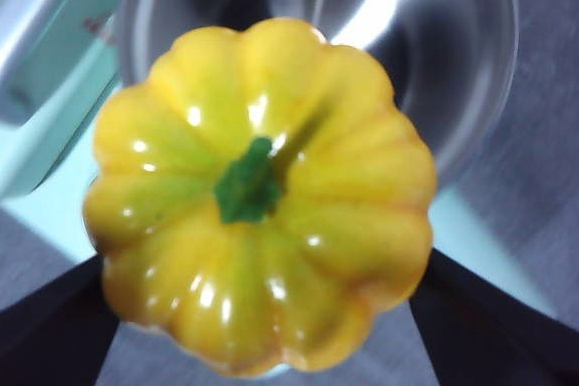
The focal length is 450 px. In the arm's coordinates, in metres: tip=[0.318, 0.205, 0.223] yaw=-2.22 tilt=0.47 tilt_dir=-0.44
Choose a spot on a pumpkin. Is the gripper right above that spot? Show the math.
Pumpkin: pixel (259, 190)
Where the gripper would land: (269, 252)
Offset right in the picture ≈ 0.001 m
Offset up in the picture ≈ 0.017 m
Picture right, in the arm's axes = (cos(yaw), sin(yaw)) = (cos(-2.22), sin(-2.22)) = (-0.605, -0.797)
Picture up, in the arm's axes = (-sin(yaw), cos(yaw)) = (0.797, -0.605)
Move = offset right × picture right + offset up × picture up = 0.001 × (-0.605, -0.797) + 0.017 × (0.797, -0.605) = (0.013, -0.011) m
New position = tip + move = (0.318, 0.205) + (0.013, -0.011) = (0.331, 0.194) m
Distance to move = √(0.013² + (-0.011)²) = 0.017 m
Lined up (within 0.02 m)? 0.017 < 0.02, so yes
